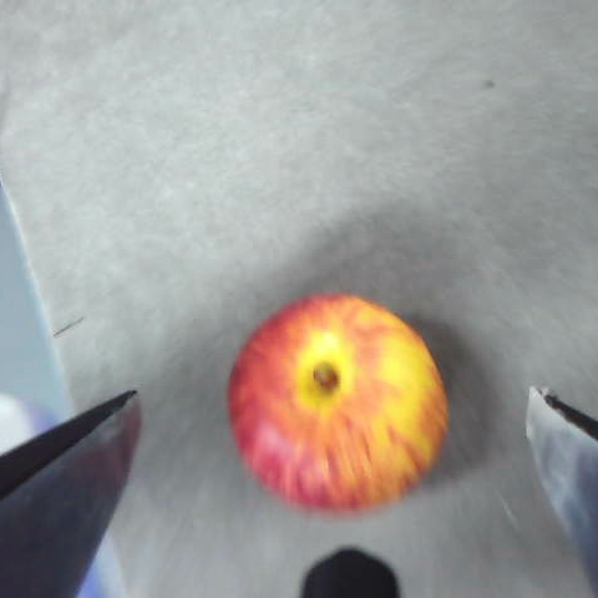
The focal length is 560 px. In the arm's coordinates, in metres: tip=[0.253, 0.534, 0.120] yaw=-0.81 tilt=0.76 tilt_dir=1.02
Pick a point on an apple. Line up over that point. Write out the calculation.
Apple: pixel (338, 401)
Spot straight below the gripper: (372, 428)
Error right in the image ≈ -0.010 m
Error up in the image ≈ 0.008 m
Image right, in the arm's axes = (cos(yaw), sin(yaw)) = (cos(-0.81), sin(-0.81)) = (0.689, -0.724)
Image up, in the arm's axes = (-sin(yaw), cos(yaw)) = (0.724, 0.689)
Move = error right × image right + error up × image up = -0.010 × (0.689, -0.724) + 0.008 × (0.724, 0.689) = (-0.001, 0.013) m
Goal = tip + move = (0.253, 0.534) + (-0.001, 0.013) = (0.252, 0.547) m
Length of the move = √((-0.001)² + 0.013²) = 0.013 m
Already lined up (within 0.02 m)? 0.013 < 0.02, so yes
